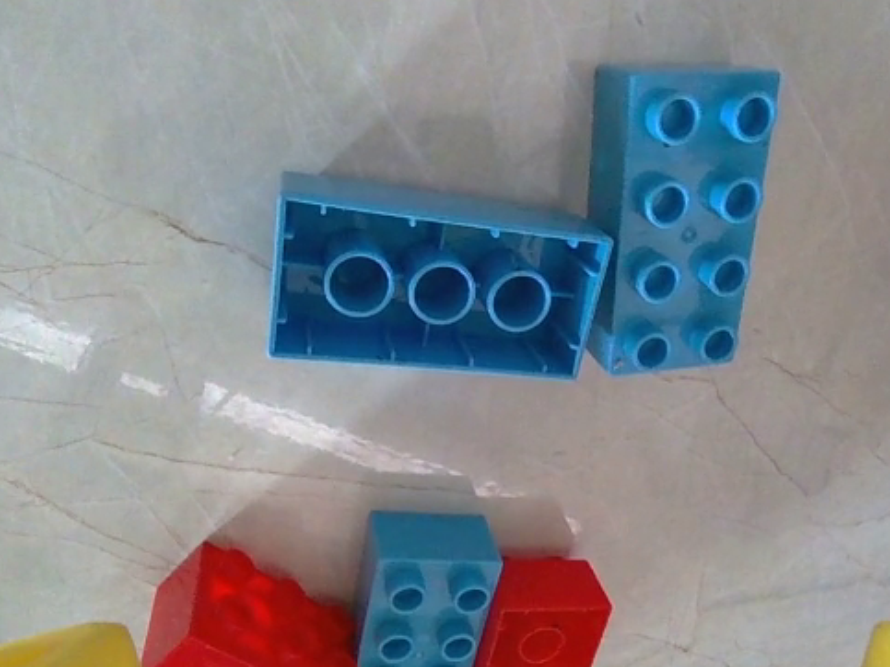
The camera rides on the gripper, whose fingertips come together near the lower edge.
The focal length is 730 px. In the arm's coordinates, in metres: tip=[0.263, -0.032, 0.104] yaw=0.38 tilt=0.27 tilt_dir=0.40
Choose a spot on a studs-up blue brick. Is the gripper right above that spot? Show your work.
Studs-up blue brick: pixel (682, 135)
Spot straight below the gripper: (393, 378)
Gap right in the picture ~ 0.055 m
Gap up in the picture ~ 0.055 m
Picture right, in the arm's axes = (cos(yaw), sin(yaw)) = (cos(0.38), sin(0.38)) = (0.929, 0.371)
Picture up, in the arm's axes = (-sin(yaw), cos(yaw)) = (-0.371, 0.929)
Move = gap right * picture right + gap up * picture up = 0.055 * (0.929, 0.371) + 0.055 * (-0.371, 0.929) = (0.031, 0.072) m
Goal = tip + move = (0.263, -0.032) + (0.031, 0.072) = (0.294, 0.040) m
Length of the move = sqrt(0.031**2 + 0.072**2) = 0.078 m
Lined up (within 0.02 m)? 0.078 >= 0.02, so no
